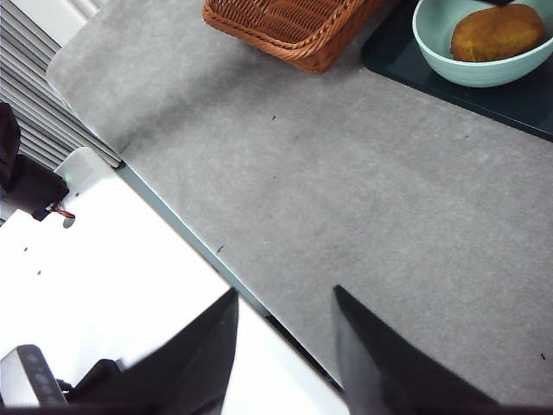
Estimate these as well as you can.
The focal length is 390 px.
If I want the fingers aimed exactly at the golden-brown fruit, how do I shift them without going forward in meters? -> 0.169 m to the right, 0.088 m up
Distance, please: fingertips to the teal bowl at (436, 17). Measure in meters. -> 0.336 m
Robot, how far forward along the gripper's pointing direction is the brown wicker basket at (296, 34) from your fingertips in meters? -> 0.403 m
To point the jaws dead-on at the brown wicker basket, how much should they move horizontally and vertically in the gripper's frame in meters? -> 0.016 m to the right, 0.095 m up
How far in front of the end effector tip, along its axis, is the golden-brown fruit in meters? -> 0.239 m
